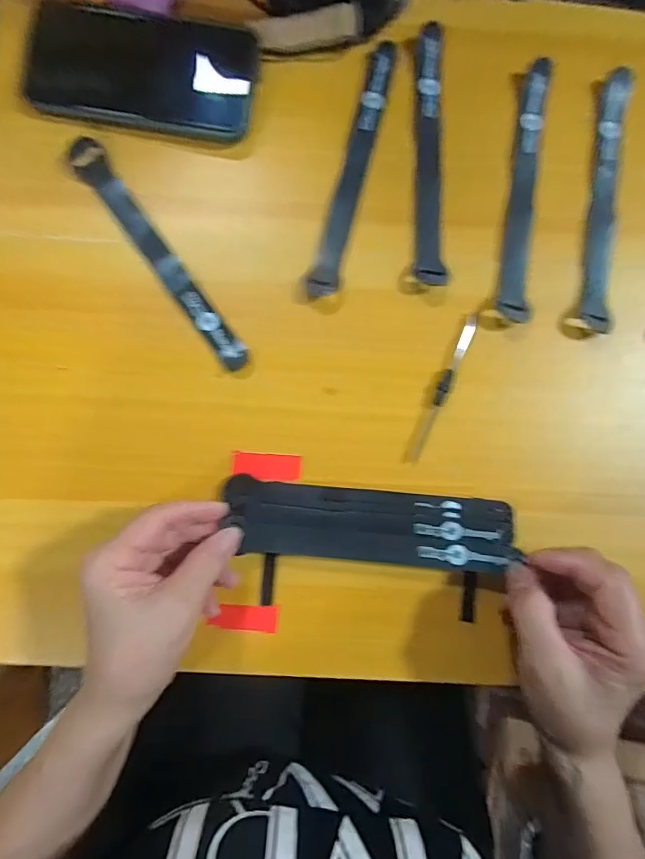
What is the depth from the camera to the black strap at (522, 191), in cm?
33.5
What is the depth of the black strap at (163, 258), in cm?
32.9
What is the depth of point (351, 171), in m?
0.34
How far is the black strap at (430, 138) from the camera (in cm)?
33.7
